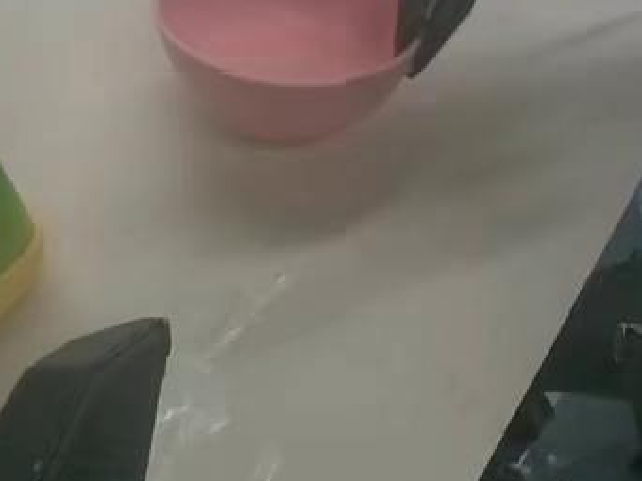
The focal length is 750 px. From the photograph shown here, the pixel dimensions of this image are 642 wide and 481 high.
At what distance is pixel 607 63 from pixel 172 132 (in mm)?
264

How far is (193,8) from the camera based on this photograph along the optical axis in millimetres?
395

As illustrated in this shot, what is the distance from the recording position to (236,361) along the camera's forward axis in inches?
13.69

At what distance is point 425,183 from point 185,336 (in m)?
0.15

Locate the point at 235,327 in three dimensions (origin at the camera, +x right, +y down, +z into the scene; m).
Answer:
(-0.041, 0.042, 0.357)

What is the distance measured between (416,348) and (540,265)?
0.08m

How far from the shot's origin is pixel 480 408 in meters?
0.34

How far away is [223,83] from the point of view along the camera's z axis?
0.35 metres

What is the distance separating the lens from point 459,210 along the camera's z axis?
15.64 inches

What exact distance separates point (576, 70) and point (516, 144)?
0.07m

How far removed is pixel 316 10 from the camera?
16.58 inches

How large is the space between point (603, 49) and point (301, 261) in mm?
239

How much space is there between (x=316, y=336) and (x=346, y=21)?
0.587 ft

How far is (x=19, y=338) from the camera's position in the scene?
0.34 meters

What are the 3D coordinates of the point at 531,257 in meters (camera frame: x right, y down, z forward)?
(0.110, 0.009, 0.384)

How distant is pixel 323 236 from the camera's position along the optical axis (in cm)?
38.5

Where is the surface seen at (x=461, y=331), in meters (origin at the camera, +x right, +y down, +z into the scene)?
(0.069, 0.045, 0.361)

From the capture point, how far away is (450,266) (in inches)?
14.96
